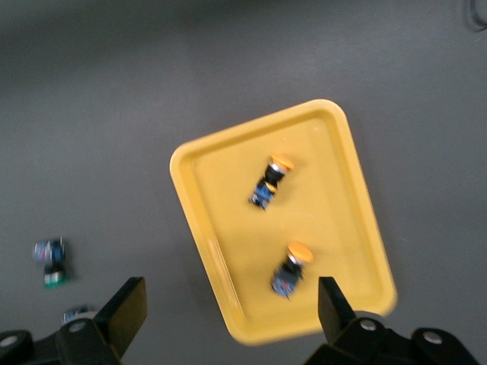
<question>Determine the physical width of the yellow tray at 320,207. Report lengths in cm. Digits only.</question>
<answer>26.5</answer>
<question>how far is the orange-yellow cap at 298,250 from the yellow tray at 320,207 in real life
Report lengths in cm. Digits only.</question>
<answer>7.5</answer>
